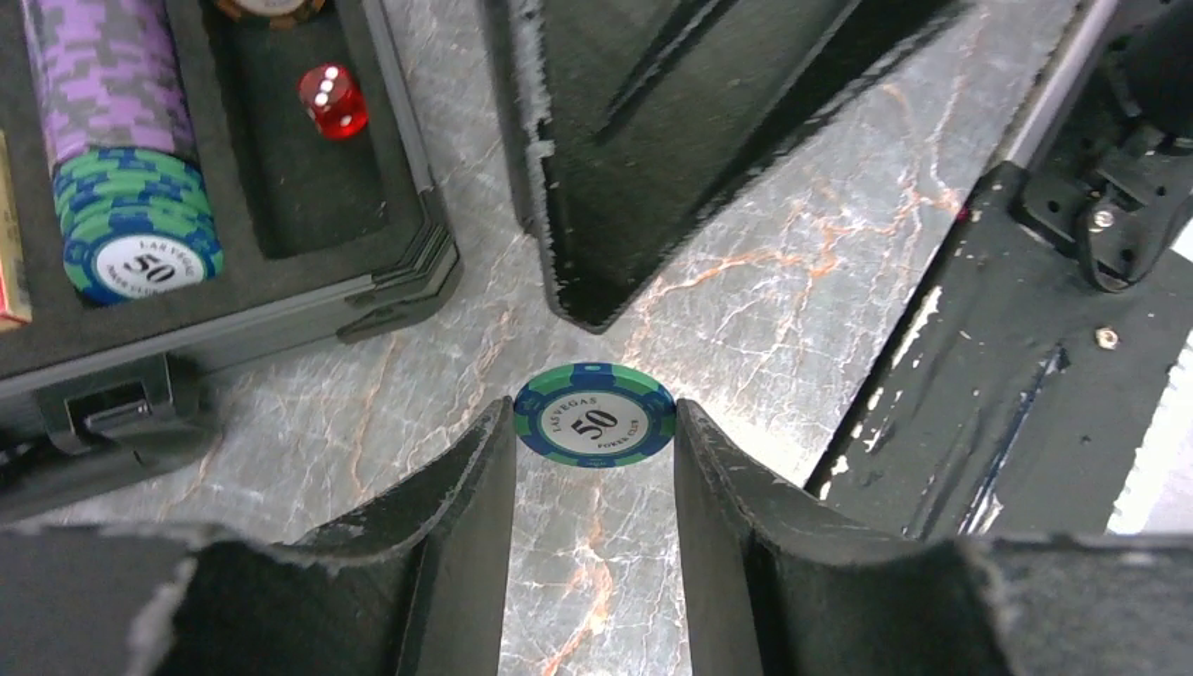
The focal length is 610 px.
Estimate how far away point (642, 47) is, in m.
0.082
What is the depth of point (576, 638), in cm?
23.2
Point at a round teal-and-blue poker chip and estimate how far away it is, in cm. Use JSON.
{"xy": [594, 409], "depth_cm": 14.3}
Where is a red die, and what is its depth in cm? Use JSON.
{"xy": [329, 92], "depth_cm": 20.5}
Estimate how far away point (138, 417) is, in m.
0.176
